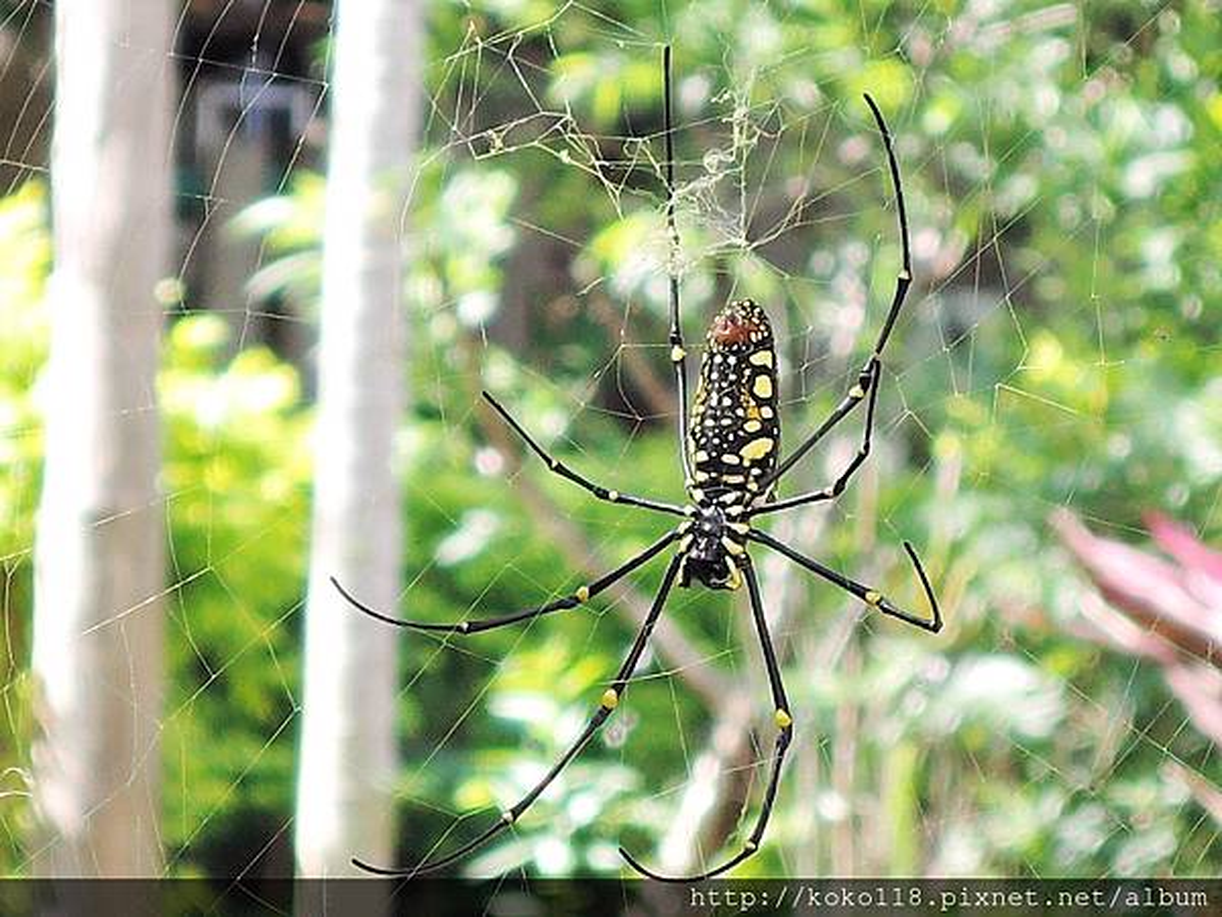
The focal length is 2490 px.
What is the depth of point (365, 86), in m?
0.503
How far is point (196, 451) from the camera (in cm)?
53.4
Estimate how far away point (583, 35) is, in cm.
52.8
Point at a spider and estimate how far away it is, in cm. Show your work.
Location: (711, 512)
Opposite edges: (442, 867), (882, 121)
Size in the image = √((882 − 442)² + (867 − 121)²) = 866 px
Actual size ≈ 15.0 cm
Distance from the camera = focal length × actual size / size in the image = 2490 × 15.0 / 866 = 43.1 cm
